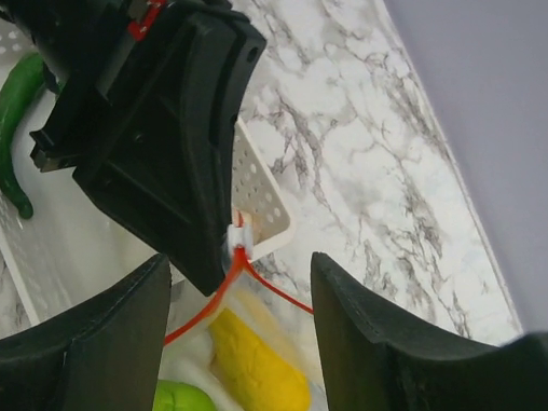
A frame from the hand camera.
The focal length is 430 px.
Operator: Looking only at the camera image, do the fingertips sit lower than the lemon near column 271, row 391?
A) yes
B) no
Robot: B
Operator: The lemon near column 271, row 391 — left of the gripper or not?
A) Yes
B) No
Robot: B
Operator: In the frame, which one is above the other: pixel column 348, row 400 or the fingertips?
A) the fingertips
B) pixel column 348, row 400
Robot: A
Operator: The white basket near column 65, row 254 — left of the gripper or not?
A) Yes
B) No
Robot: A
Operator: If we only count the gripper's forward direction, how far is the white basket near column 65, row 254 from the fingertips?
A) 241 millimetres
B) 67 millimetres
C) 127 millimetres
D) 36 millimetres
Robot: C
